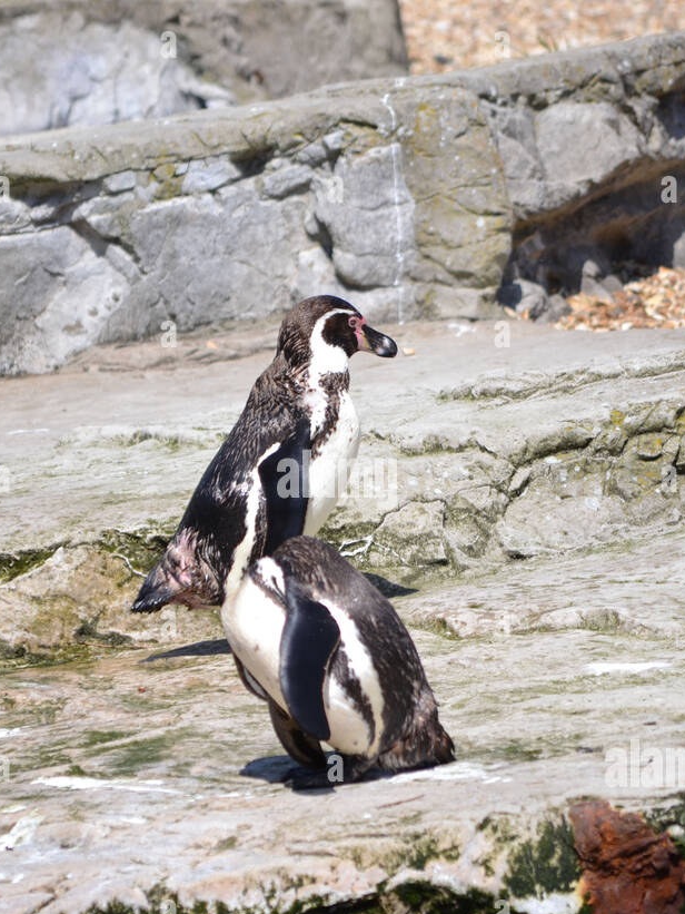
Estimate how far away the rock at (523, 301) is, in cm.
1870.3
